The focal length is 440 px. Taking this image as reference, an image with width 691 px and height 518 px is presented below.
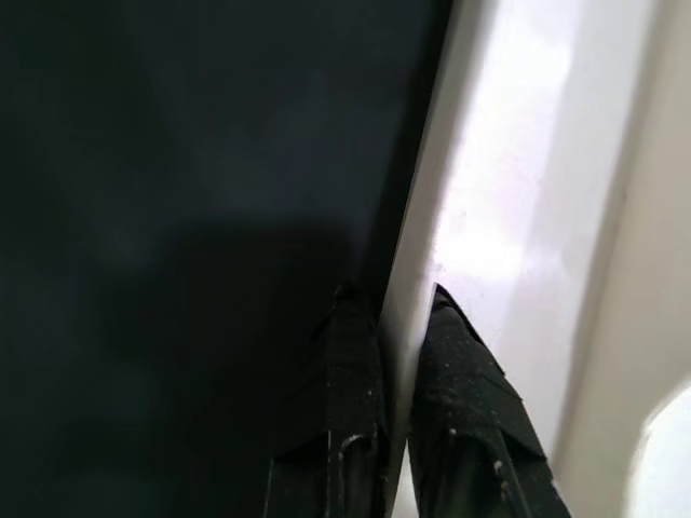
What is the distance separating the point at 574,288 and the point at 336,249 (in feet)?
0.226

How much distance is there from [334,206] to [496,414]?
0.232 feet

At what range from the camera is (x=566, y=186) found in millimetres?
125

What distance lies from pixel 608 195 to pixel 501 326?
0.164ft

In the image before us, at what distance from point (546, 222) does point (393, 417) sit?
0.078 m

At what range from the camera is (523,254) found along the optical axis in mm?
120

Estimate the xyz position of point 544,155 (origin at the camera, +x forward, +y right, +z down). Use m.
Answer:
(0.124, 0.056, -0.028)

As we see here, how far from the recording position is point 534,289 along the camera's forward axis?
0.121 meters

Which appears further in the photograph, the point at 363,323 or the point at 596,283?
the point at 596,283

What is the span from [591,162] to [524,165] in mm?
22

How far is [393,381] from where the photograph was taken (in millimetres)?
75

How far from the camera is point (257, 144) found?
11.6 centimetres

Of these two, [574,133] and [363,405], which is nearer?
[363,405]

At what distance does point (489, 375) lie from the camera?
6.7 centimetres

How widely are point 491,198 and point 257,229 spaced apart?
0.063 meters

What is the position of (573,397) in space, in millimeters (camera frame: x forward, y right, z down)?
(128, 66, 42)

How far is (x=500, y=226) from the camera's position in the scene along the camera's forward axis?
118mm

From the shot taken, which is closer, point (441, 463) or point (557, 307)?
point (441, 463)

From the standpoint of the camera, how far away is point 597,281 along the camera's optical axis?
0.126 metres

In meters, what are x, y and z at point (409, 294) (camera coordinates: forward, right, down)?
(0.073, 0.010, 0.007)

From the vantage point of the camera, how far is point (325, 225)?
4.62 inches
